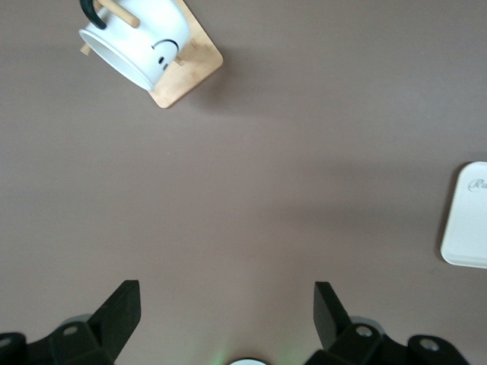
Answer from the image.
For the fingers to point straight at the black handle, how much horizontal and vertical travel is needed (centimetres)? Tell me briefly.
13.7 centimeters to the left and 21.5 centimeters up to line up with the black handle.
What direction, left or right, puts the gripper in line with the cup? Tell me briefly.
Left, no doubt.
